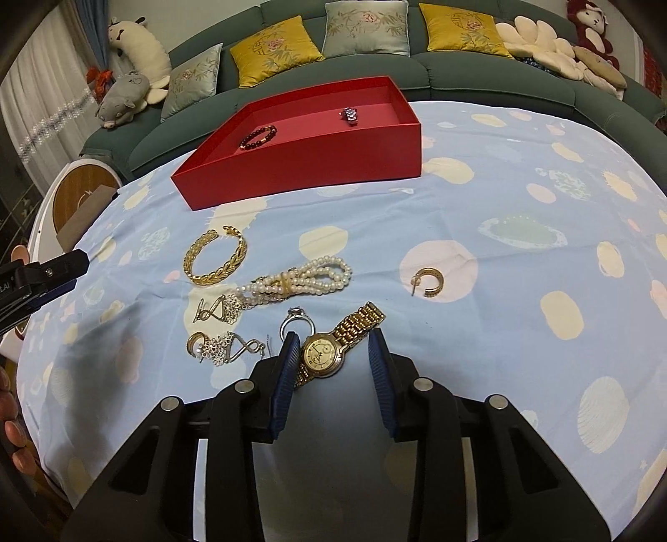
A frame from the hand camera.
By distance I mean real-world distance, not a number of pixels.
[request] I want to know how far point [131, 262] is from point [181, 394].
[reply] The real-world distance between point [131, 262] and point [181, 394] is approximately 19.3 cm.
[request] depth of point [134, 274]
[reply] The distance between the camera and point [134, 274] comes out to 21.2 cm.
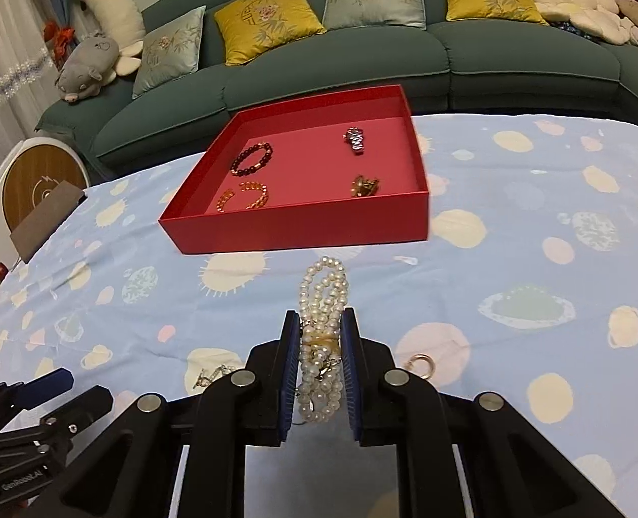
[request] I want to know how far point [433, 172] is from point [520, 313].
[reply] The real-world distance between point [433, 172] and point [520, 313] is approximately 17.2 cm.
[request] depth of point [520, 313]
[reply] The distance between the camera and point [520, 313] comes out to 17.6 cm.
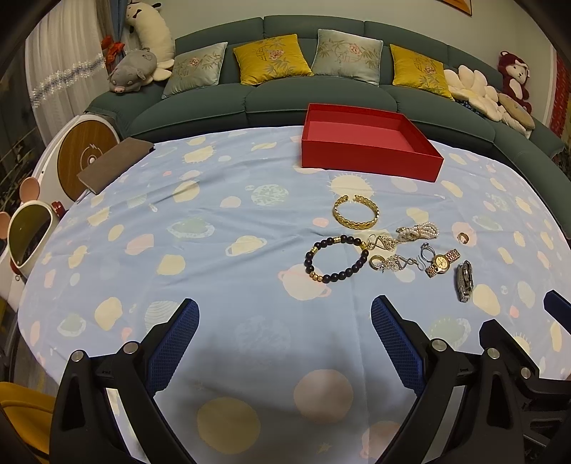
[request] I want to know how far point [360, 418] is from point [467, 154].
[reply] The real-world distance between point [360, 418] and point [467, 154] is approximately 61.9 cm.
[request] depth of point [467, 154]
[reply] The distance between the camera and point [467, 154] comes out to 40.3 cm.
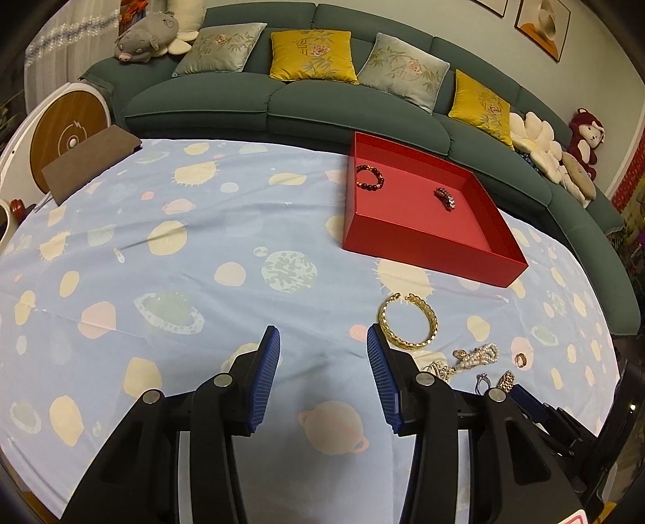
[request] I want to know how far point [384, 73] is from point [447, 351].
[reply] The real-world distance between point [384, 73] and point [447, 351] is approximately 126.8 cm.
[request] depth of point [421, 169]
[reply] The distance between the camera and point [421, 169] comes out to 40.3 cm.
